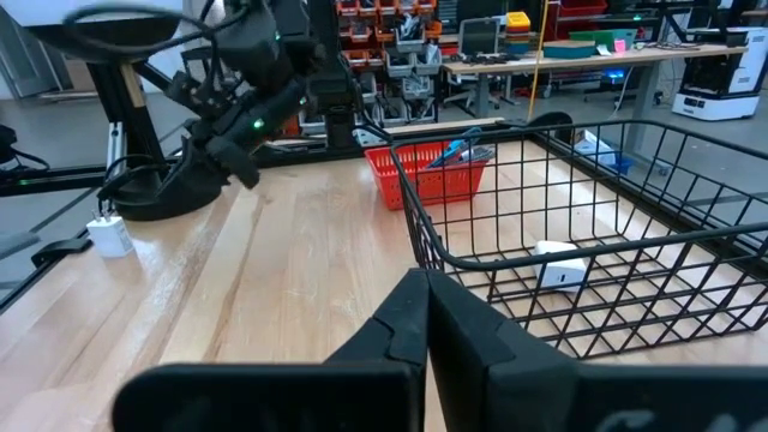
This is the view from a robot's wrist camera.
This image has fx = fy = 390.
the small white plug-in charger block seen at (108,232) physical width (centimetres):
4
